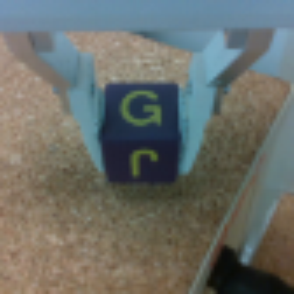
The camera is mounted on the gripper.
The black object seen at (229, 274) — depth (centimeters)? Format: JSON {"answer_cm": 23.4}
